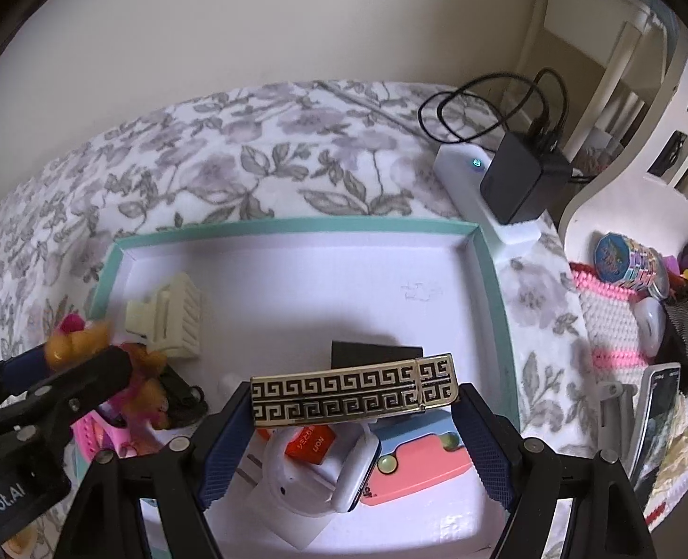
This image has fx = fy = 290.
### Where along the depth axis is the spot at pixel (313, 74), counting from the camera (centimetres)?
37.2 cm

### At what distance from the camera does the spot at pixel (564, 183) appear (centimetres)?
15.0 cm

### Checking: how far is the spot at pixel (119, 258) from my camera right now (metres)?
0.191 m

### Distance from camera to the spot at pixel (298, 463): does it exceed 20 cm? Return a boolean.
false

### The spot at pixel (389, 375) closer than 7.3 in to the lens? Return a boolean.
true

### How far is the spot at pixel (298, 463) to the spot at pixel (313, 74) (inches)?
19.2 in

